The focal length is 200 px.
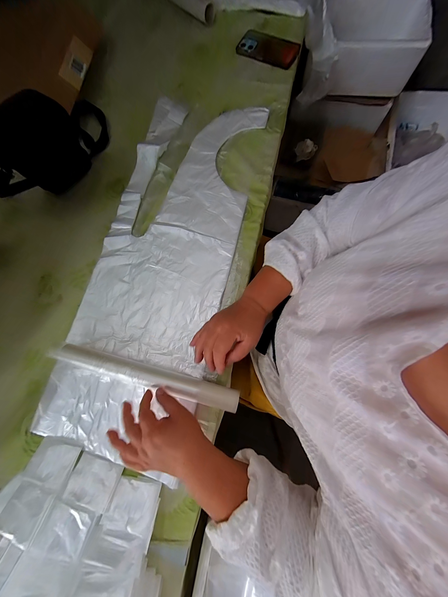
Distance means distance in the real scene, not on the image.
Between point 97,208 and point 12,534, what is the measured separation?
2.100 ft

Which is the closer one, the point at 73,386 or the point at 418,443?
the point at 418,443

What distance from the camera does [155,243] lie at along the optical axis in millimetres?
466

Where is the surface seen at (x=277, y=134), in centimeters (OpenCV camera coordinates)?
(13.3, -41.0, 50.0)

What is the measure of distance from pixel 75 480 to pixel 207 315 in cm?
38.6

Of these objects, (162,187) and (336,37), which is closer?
(162,187)

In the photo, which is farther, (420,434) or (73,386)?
(73,386)

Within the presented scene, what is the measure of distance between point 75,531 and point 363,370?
0.519 metres

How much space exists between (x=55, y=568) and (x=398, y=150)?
1.726 m

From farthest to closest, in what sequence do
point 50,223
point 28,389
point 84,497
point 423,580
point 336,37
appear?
point 336,37 → point 50,223 → point 28,389 → point 84,497 → point 423,580

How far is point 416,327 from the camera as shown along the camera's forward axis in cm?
15.9

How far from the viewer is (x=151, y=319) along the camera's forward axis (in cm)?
43.7

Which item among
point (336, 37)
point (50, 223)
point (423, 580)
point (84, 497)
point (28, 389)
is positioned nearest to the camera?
point (423, 580)

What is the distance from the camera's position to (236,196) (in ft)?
1.552

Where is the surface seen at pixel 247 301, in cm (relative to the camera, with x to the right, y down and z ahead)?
(4.2, 0.5, 36.1)

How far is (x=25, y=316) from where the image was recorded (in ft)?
1.544

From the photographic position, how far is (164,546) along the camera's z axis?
1.185 feet

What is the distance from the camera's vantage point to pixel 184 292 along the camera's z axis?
44.2 cm

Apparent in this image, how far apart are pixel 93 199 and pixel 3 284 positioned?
29.7 cm

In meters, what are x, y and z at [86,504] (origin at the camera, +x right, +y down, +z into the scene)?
(-0.242, 0.363, 0.351)

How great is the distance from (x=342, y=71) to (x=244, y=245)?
2.891 ft

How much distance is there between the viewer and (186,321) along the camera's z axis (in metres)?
0.432

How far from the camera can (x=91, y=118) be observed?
543mm
